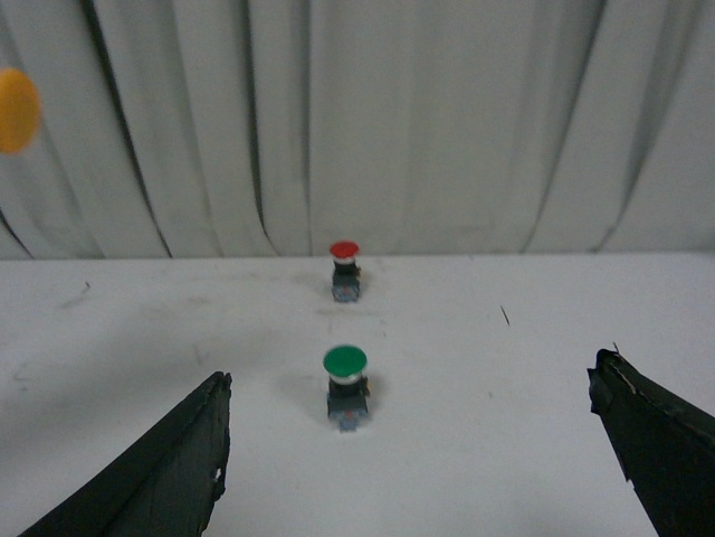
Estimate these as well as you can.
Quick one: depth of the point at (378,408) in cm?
43.2
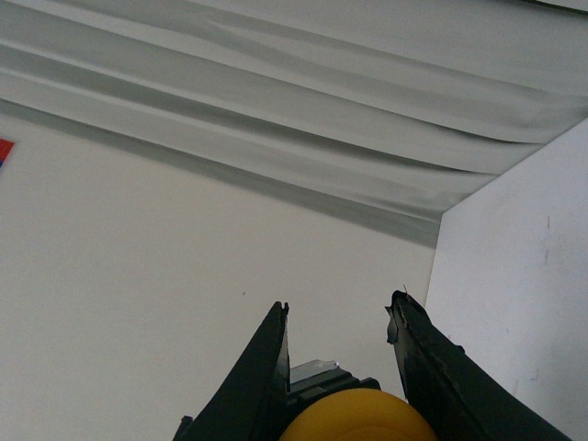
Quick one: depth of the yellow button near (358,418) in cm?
6.9
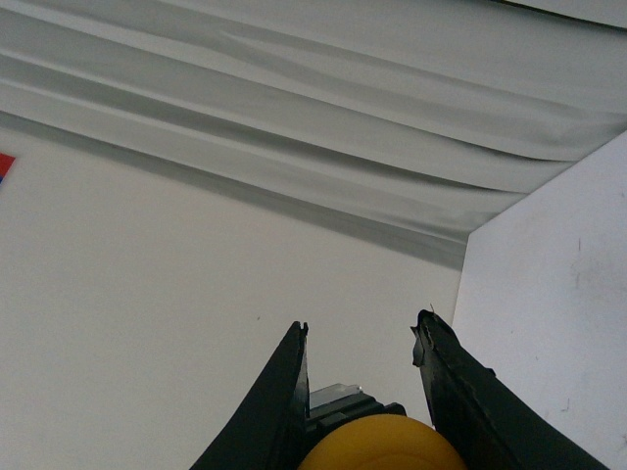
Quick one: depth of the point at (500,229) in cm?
74.9
